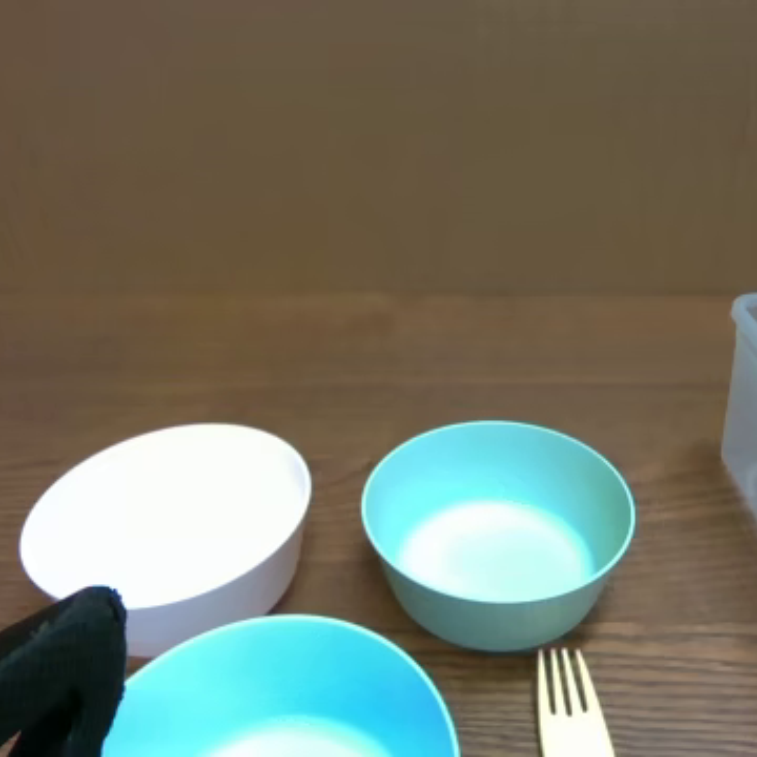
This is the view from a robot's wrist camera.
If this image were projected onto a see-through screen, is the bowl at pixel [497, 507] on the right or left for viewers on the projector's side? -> right
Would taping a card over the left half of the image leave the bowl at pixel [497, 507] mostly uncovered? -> yes
